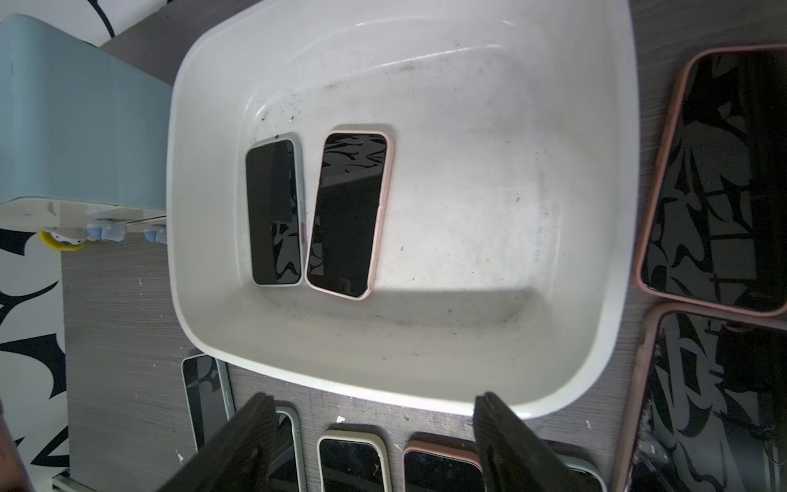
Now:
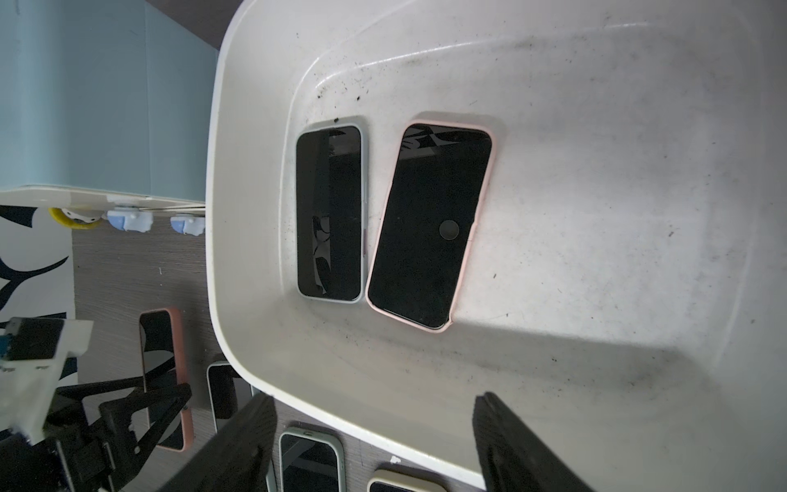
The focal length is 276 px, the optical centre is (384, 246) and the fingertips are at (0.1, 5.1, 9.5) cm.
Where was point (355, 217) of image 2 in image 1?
[294, 214]
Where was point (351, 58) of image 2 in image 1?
[284, 86]
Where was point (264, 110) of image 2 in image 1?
[215, 132]
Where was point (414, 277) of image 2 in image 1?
[340, 256]
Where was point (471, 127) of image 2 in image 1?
[374, 132]
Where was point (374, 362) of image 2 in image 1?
[314, 331]
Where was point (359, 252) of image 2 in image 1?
[298, 242]
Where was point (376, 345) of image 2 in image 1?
[318, 319]
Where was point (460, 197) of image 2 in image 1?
[368, 187]
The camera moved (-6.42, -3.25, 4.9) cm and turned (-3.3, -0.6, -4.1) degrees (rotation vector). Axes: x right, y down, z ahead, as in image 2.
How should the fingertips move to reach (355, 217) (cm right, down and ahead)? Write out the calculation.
In image 1: (294, 214)
Lens distortion: small
With the camera's turn undone = (294, 214) rotated by (3.3, 0.6, 4.1) degrees = (299, 192)
Parallax in x = 299 - 355 = -56 px
Pixels from centre = 299 - 384 = -85 px
Depth = (focal length * move right - pixels from centre * move ahead) / parallax = (276 * (-6.42) - (-85) * 4.9) / (-56) = (-1771.92 - (-416.5)) / (-56) = -1355.42 / (-56) = 24.2 cm
Right of the camera = (x - centre x) * depth / focal length = (355 - 384) * 24.2 / 276 = -2.5 cm
Down from the camera = (y - centre y) * depth / focal length = (217 - 246) * 24.2 / 276 = -2.5 cm
Offset = (right, down, depth) - fingertips = (-2.5, -2.5, 24.2) - (0.1, 5.1, 9.5) = (-2.6, -7.6, 14.7) cm
Between the fingers? no
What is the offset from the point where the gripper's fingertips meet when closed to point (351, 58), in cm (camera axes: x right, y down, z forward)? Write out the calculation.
In image 1: (284, 86)
Lens distortion: small
With the camera's turn undone = (284, 86) rotated by (3.3, 0.6, 4.1) degrees = (296, 58)
Parallax in x = 296 - 351 = -55 px
Pixels from centre = 296 - 384 = -88 px
Depth = (focal length * move right - pixels from centre * move ahead) / parallax = (276 * (-6.42) - (-88) * 4.9) / (-55) = (-1771.92 - (-431.2)) / (-55) = -1340.72 / (-55) = 24.4 cm
Right of the camera: about -2.8 cm
Down from the camera: about -15.5 cm
Offset = (right, down, depth) - fingertips = (-2.8, -15.5, 24.4) - (0.1, 5.1, 9.5) = (-2.9, -20.6, 14.9) cm
Between the fingers? no
